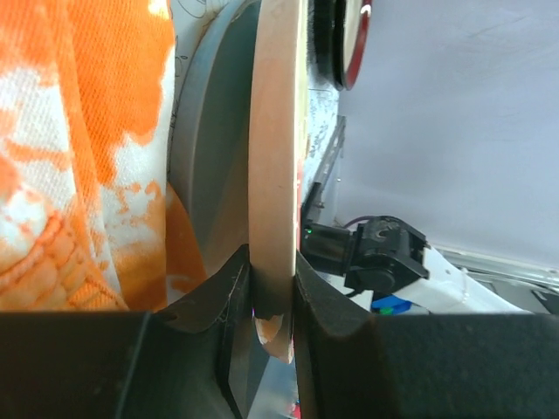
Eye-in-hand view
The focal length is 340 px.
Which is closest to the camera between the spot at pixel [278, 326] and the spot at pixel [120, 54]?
the spot at pixel [120, 54]
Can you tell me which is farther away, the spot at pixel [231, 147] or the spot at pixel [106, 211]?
the spot at pixel [231, 147]
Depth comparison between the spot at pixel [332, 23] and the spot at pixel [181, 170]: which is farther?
the spot at pixel [332, 23]
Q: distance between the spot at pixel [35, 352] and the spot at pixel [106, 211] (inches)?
~2.9 in
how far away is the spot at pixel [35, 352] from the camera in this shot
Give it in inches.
~1.2 in
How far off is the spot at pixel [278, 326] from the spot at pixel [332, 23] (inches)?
~11.9 in
